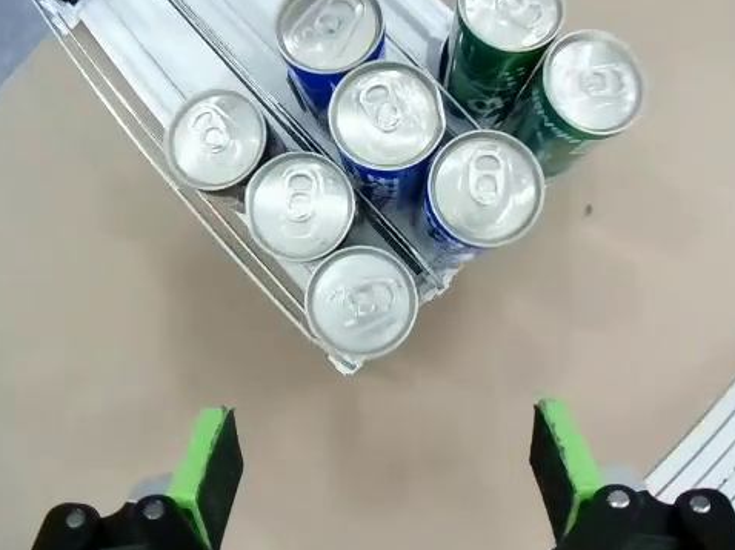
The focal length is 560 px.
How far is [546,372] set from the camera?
37.4 cm

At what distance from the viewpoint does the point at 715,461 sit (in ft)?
1.638

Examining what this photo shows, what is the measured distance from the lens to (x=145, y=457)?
38.4 cm

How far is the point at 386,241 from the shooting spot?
0.366 meters

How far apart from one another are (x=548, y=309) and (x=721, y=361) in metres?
0.157

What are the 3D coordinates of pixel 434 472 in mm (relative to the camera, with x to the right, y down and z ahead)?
(47, 141, 377)

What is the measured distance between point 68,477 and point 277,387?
0.201 meters

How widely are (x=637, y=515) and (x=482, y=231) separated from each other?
158 millimetres

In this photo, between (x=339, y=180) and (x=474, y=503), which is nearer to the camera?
(x=339, y=180)

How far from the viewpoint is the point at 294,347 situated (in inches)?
14.97

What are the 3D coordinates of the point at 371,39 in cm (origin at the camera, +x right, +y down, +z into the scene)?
(0.1, -10.8, 23.9)

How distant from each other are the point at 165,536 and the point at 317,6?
8.99 inches

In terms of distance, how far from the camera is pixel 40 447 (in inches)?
15.25

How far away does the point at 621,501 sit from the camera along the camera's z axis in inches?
3.77

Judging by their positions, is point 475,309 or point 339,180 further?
point 475,309

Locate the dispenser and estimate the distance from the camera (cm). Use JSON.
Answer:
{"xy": [139, 23], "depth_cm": 38.0}

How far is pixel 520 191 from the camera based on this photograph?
0.234 meters
